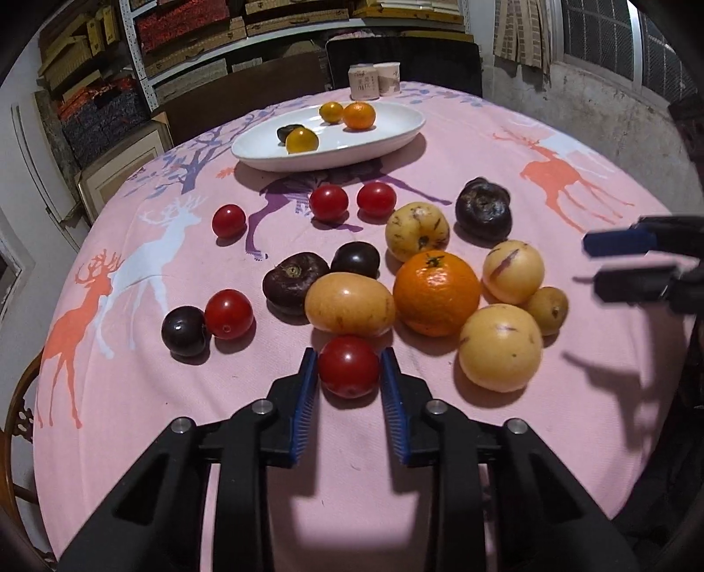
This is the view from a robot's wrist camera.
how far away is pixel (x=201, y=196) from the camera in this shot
about 291 millimeters
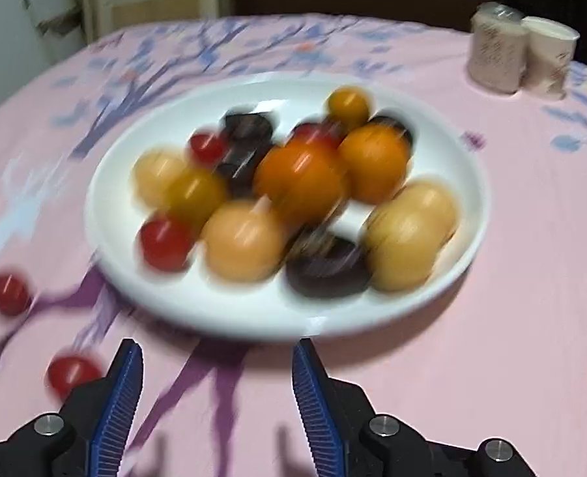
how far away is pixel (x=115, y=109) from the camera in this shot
about 388 millimeters
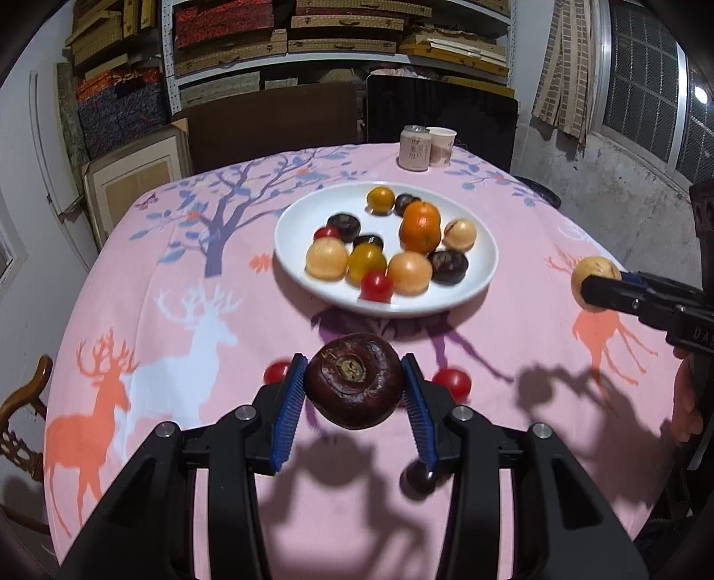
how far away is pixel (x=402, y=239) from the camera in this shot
about 271 millimeters
